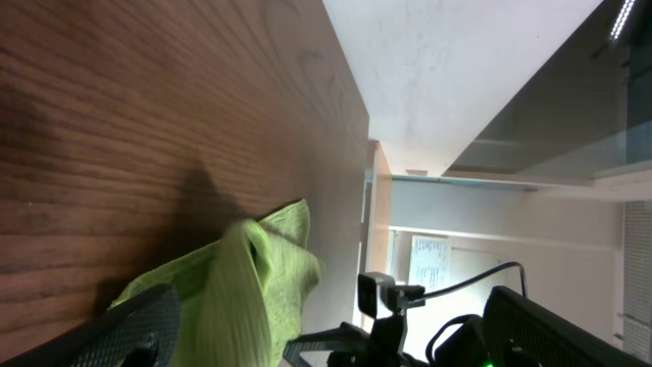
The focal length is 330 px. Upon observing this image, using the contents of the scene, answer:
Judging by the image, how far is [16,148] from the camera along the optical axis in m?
0.108

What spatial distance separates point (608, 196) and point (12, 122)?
3582 mm

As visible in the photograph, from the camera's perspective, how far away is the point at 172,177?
183 millimetres

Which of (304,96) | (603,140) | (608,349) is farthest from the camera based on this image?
(603,140)

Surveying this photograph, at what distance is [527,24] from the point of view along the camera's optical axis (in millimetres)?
485

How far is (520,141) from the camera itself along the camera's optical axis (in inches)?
120.66

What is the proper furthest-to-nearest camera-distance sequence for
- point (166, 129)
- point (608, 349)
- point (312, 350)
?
point (312, 350) > point (166, 129) > point (608, 349)

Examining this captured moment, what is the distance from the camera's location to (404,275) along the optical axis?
3.482m

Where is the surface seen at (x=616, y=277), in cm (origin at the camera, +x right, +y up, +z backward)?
(249.7, -81.1, -279.1)

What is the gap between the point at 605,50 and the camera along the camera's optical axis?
297.5 cm

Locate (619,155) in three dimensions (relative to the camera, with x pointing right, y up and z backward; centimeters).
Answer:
(252.5, 24.1, -279.4)

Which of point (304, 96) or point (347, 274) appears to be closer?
point (304, 96)

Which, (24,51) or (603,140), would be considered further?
(603,140)

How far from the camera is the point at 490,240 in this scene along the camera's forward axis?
3166 mm

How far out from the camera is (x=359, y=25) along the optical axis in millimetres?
544

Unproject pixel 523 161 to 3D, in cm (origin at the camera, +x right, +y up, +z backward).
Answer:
(182.2, 20.2, -301.6)

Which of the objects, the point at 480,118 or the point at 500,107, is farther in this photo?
the point at 480,118

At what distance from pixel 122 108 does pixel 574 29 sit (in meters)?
0.601

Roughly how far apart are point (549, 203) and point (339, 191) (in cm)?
307.3

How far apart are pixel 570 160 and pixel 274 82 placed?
3407 millimetres

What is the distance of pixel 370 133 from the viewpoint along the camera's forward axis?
51.63 inches

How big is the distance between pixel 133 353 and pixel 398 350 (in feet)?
0.930

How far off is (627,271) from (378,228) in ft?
8.080
